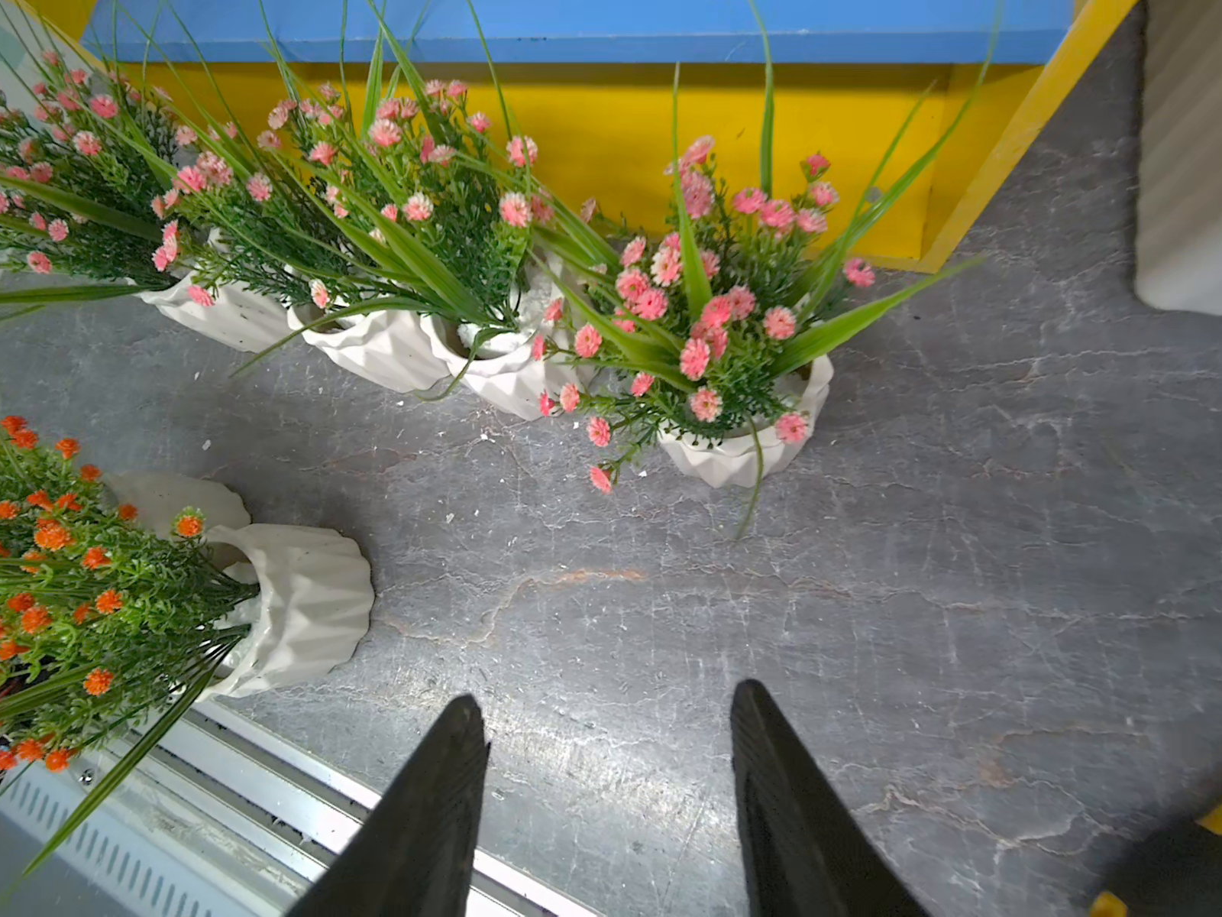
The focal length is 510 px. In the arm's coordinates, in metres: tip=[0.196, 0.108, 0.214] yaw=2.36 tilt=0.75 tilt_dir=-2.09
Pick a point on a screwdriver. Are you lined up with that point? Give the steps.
Screwdriver: pixel (1206, 867)
Where the gripper would land if lowered straight down: (682, 640)
Offset right in the picture ≈ 0.205 m
Offset up in the picture ≈ -0.071 m
Picture right, in the arm's axes = (cos(yaw), sin(yaw)) = (cos(2.36), sin(2.36)) = (-0.710, 0.704)
Picture up, in the arm's axes = (-sin(yaw), cos(yaw)) = (-0.704, -0.710)
Move = offset right × picture right + offset up × picture up = 0.205 × (-0.710, 0.704) + (-0.071) × (-0.704, -0.710) = (-0.096, 0.195) m
Target = tip + move = (0.196, 0.108) + (-0.096, 0.195) = (0.100, 0.303) m
Length of the move = √((-0.096)² + 0.195²) = 0.217 m
Lined up (within 0.02 m)? 0.217 ≥ 0.02, so no
